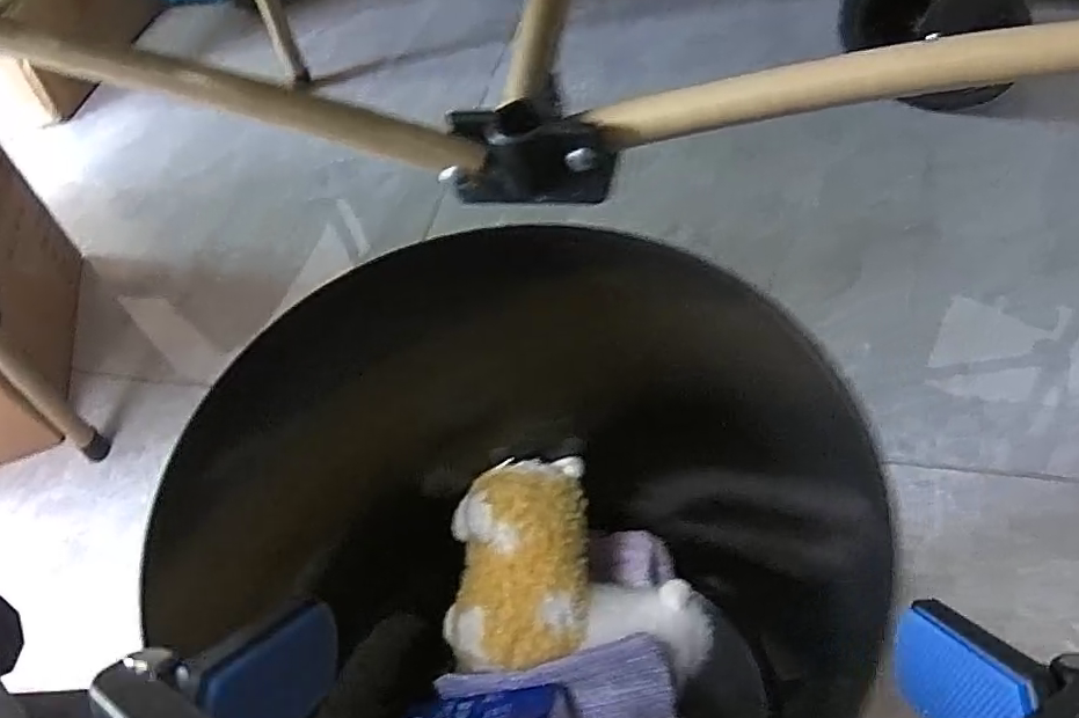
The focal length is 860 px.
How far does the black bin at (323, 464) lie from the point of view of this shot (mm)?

316 millimetres

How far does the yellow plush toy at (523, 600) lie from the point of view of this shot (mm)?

356 millimetres

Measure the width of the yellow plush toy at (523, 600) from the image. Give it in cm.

5.4 centimetres

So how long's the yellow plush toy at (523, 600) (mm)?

94 millimetres

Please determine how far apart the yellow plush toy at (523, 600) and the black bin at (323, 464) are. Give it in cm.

10.2 centimetres

